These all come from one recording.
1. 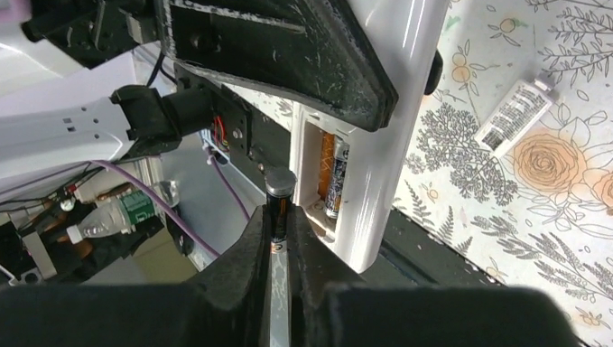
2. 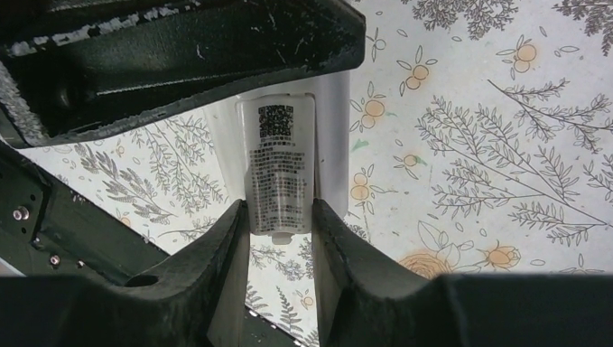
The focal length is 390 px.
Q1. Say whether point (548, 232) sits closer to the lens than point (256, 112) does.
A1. no

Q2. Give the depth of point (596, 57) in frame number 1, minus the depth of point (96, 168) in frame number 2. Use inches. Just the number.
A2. -4.7

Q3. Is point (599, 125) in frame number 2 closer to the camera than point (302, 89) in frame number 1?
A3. no

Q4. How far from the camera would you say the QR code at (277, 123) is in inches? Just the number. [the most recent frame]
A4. 4.9

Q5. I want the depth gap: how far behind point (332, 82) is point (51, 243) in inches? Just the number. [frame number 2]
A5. 9.5

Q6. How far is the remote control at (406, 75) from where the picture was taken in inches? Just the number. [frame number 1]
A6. 4.5

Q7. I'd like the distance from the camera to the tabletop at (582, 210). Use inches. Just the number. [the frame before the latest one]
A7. 9.8

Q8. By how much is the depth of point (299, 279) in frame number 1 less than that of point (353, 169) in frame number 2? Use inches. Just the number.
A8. 8.1

